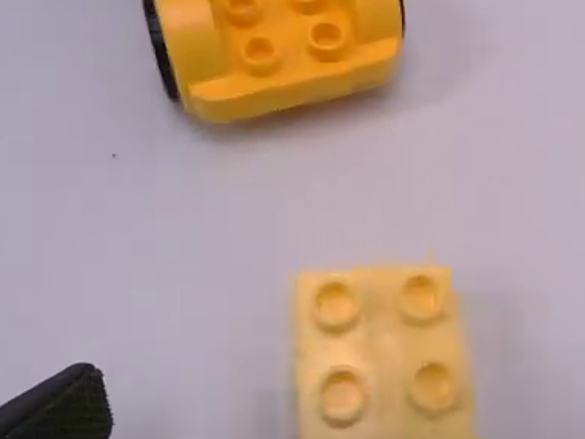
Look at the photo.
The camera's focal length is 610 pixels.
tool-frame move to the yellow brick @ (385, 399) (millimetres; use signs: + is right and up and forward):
[0, -7, 6]
